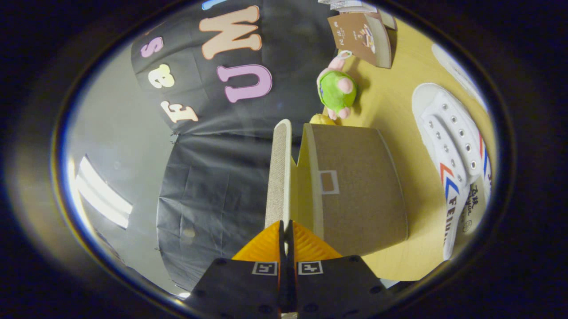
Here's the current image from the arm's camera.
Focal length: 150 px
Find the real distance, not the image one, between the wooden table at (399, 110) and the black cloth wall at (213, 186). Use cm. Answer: 105.3 cm
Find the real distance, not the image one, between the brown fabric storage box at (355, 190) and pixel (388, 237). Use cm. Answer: 10.5 cm
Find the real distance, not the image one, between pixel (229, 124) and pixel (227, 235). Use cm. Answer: 95.2 cm
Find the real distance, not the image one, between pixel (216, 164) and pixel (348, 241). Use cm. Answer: 105.6 cm
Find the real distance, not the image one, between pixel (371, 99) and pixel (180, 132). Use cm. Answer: 166.3 cm
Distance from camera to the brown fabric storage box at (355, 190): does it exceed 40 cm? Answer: no
